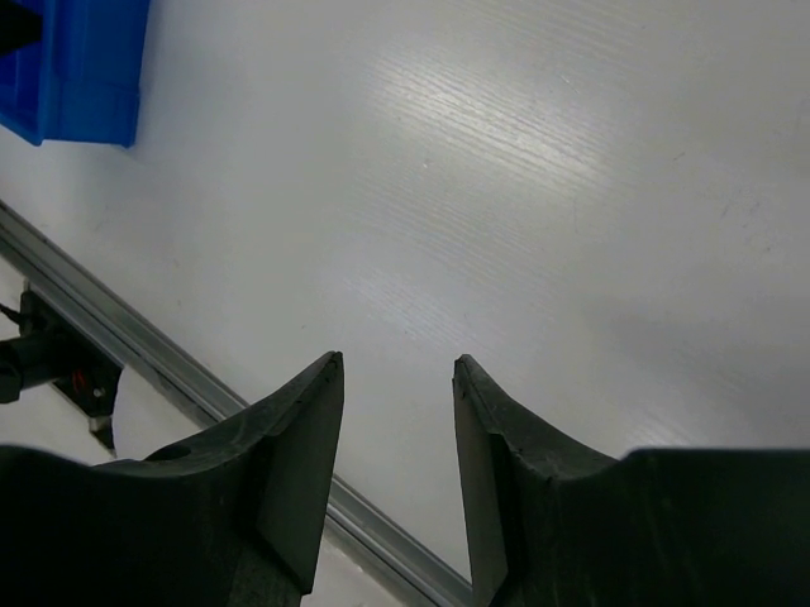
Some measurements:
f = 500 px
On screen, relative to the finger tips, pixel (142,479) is lower.
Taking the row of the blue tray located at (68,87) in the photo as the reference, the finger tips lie below it.
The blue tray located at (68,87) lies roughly 43.6 centimeters from the fingertips.
